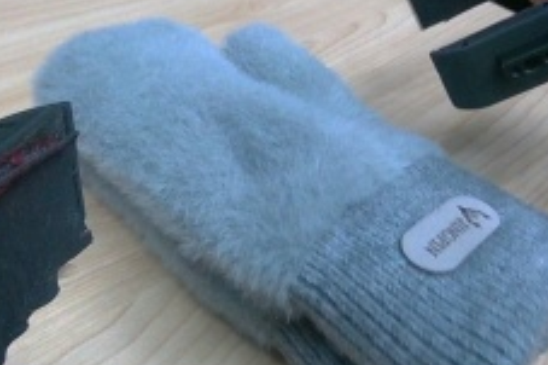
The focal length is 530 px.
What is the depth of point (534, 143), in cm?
29.8
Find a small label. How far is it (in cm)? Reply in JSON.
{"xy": [455, 228], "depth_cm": 15.0}
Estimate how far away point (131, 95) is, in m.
0.20
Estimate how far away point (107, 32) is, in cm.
22.3
